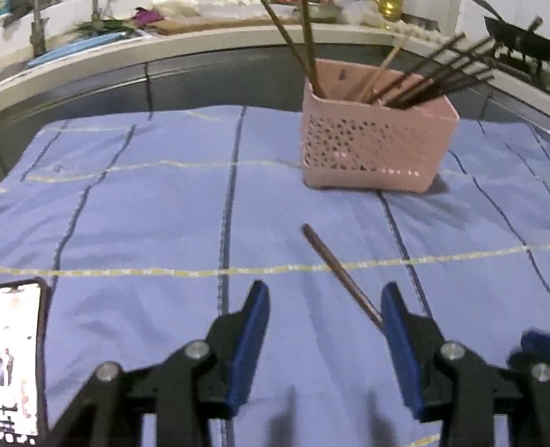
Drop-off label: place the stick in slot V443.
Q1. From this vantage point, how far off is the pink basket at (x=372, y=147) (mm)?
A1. 301

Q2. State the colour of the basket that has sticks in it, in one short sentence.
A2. The basket is pink.

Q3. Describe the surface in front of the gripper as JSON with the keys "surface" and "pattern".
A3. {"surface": "cloth-covered table", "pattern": "dark and yellow lines"}

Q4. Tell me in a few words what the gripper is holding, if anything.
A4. Nothing, the jaws are open

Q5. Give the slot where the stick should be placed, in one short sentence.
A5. The stick should be placed in slot V443.

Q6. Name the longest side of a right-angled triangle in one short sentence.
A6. The longest side of a right-angled triangle is the hypotenuse.

